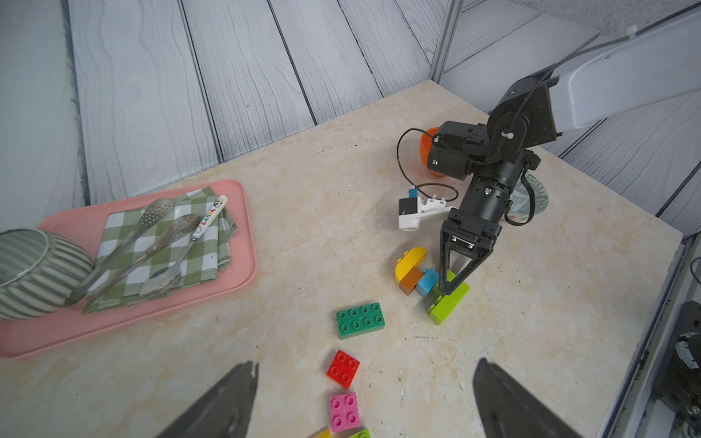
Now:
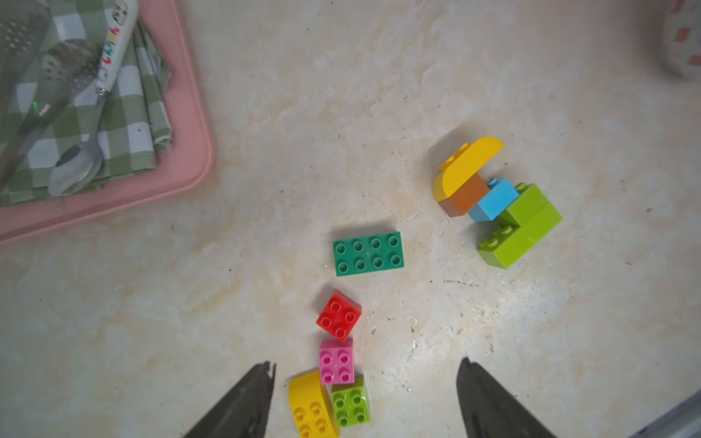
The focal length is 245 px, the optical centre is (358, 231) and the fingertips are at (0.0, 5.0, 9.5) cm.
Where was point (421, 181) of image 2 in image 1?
[387, 276]
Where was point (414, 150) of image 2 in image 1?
[379, 259]
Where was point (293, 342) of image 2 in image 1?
[305, 404]
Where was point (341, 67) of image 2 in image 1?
[334, 223]
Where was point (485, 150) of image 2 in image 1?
[417, 253]
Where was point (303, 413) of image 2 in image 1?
out of view
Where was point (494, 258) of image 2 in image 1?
[433, 315]
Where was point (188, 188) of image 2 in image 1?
[237, 289]
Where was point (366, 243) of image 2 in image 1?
[358, 310]
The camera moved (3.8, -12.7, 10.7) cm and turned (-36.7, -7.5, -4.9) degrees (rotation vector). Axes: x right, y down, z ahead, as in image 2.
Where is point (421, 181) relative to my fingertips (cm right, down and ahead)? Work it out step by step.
Same point in image 1: (387, 276)
Lens distortion: small, but non-square pixels can throw off triangulation
Estimated depth: about 23.7 cm
Right of the camera: about 6.0 cm
Down from the camera: about -4.5 cm
Offset = (right, down, depth) - fingertips = (6.0, -4.5, 23.7) - (0.0, 5.0, 9.5) = (6.0, -9.5, 14.2) cm
Between the fingers? no
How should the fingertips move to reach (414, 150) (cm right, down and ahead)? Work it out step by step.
Same point in image 1: (379, 259)
Lens distortion: small, but non-square pixels can throw off triangulation
Estimated depth: about 23.6 cm
Right of the camera: about 5.3 cm
Down from the camera: about -7.3 cm
Offset = (right, down, depth) - fingertips = (5.3, -7.3, 23.6) - (0.0, 5.0, 9.5) = (5.3, -12.3, 14.1) cm
Between the fingers? no
